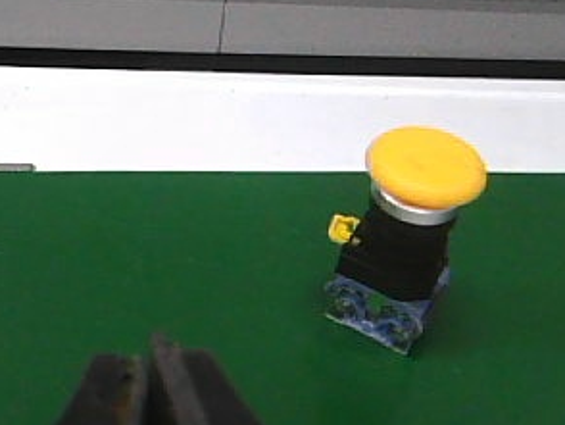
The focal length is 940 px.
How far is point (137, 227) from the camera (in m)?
0.385
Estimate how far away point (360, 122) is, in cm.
56.5
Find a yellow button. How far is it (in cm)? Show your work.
Location: (425, 168)
Edge pixels: (368, 168), (485, 168)
Size in pixels = 485 - 368 = 117 px
Actual size ≈ 3.7 cm
Depth = focal length * actual size / size in pixels = 940 * 3.7 / 117 = 29.7 cm
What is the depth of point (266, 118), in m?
0.564
